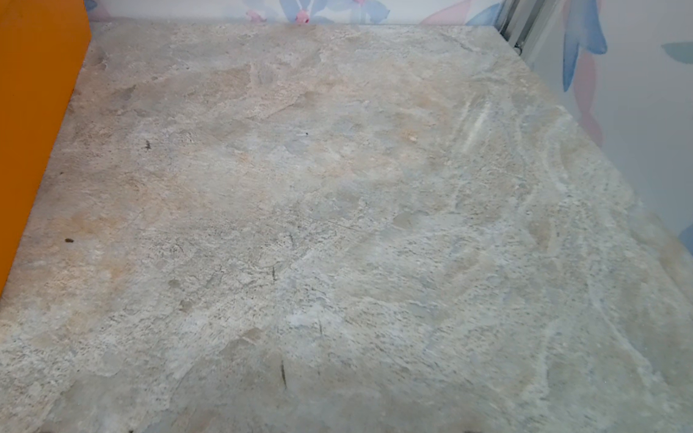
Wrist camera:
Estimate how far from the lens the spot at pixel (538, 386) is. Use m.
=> 0.194 metres
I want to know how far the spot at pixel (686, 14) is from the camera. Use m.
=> 0.324 metres
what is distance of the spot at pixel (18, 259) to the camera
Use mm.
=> 177 millimetres
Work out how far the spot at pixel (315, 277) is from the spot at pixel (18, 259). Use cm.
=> 14.8 centimetres
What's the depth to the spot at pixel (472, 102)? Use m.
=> 0.333 metres
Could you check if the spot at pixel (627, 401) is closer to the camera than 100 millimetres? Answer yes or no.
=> No
